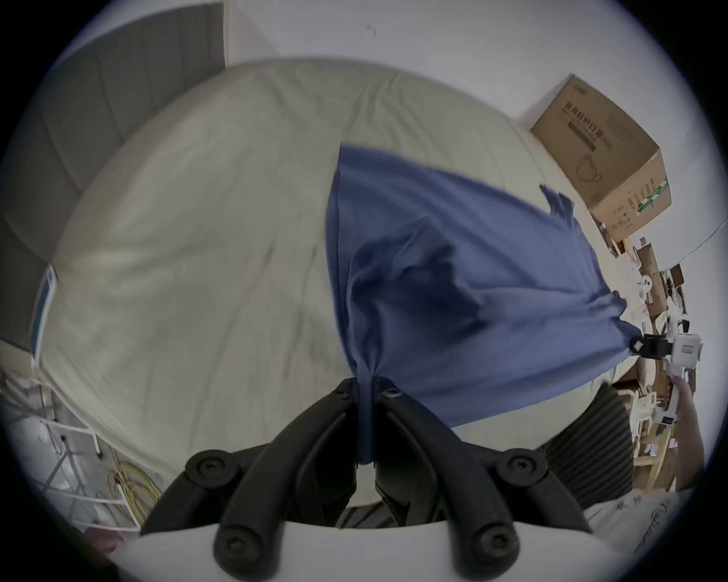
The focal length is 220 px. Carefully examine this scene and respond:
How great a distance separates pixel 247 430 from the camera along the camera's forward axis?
0.119 metres

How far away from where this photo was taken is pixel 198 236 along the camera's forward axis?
0.520ft

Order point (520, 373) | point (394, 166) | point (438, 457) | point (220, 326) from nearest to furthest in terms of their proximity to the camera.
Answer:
point (438, 457) → point (220, 326) → point (520, 373) → point (394, 166)

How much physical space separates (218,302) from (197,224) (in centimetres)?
9.0

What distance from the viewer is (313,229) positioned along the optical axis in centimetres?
18.4

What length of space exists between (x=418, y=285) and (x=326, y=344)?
8.9cm

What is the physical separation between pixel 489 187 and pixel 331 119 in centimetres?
25.9

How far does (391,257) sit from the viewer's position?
0.180 m

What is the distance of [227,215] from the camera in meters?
0.171

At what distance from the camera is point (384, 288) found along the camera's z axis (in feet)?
0.568

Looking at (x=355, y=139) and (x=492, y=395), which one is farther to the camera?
(x=355, y=139)

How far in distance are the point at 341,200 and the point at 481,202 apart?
0.596 ft

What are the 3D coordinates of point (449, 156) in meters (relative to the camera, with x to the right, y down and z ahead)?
(0.135, -0.215, 0.282)

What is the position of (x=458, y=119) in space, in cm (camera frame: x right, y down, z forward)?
(22.9, -42.2, 38.1)

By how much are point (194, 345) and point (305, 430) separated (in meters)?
0.130

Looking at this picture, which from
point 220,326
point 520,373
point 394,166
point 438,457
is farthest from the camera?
point 394,166

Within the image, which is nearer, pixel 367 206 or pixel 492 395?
pixel 492 395

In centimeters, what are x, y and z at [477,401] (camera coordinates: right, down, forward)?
(9.4, 9.2, 14.9)

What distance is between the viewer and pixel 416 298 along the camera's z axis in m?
0.175

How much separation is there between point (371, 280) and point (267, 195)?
135 mm

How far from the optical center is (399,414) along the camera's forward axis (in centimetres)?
7.1

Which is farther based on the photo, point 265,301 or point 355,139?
point 355,139

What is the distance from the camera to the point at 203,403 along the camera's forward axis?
11.7 centimetres
